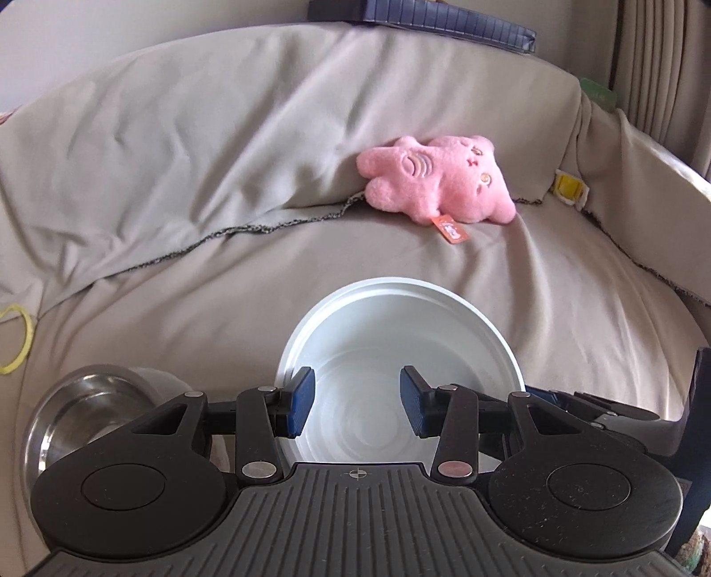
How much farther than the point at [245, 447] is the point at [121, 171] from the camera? approx. 27.0cm
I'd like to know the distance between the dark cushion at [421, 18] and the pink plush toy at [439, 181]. approx. 25.1cm
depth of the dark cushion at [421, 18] approx. 34.3cm
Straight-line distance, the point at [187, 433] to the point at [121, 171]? approx. 42.9cm
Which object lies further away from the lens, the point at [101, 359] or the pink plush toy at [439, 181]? the pink plush toy at [439, 181]
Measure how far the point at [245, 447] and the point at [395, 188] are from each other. approx. 41.9cm
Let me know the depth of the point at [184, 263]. approx. 38.2cm
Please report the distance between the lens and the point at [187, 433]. approx. 6.9cm
